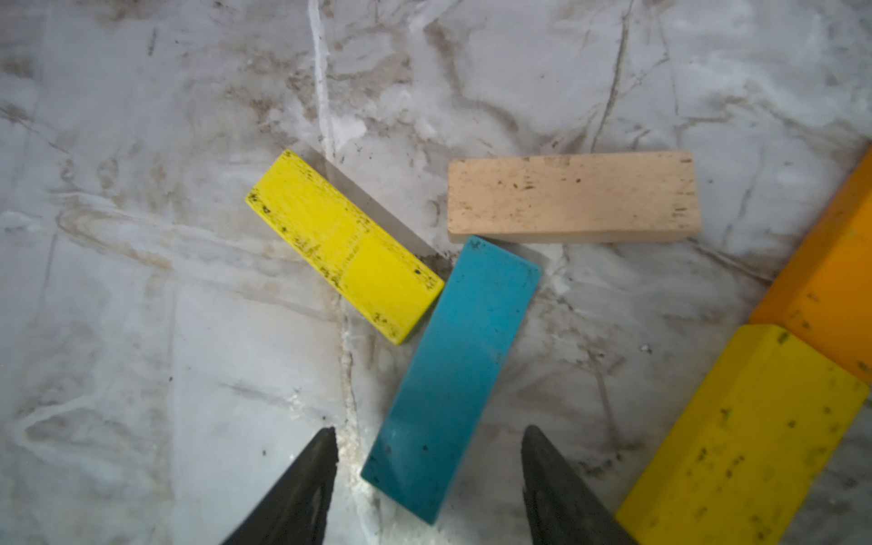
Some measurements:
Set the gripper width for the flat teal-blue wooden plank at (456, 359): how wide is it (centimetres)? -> 2.9
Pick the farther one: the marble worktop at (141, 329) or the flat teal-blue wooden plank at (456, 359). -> marble worktop
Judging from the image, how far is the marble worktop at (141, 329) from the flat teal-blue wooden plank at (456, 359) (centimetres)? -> 14.7
